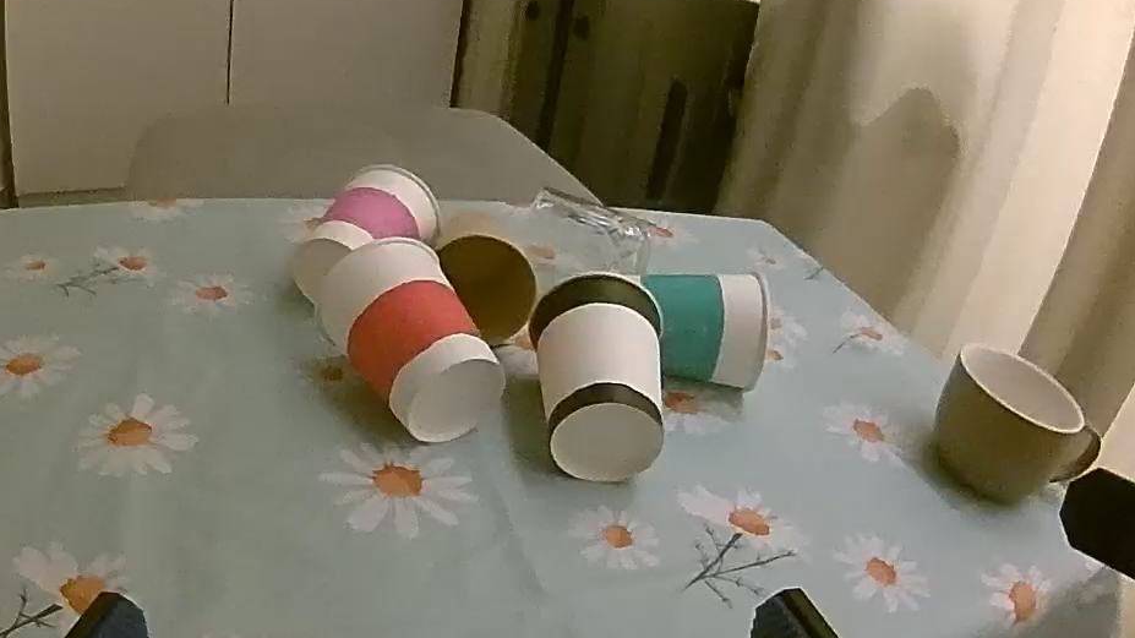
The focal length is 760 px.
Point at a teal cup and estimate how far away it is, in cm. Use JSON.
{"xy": [711, 319], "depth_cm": 41.4}
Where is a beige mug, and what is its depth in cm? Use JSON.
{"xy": [1011, 429], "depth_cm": 35.5}
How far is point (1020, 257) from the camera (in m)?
0.794
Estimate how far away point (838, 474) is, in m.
0.392
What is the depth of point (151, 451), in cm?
33.9
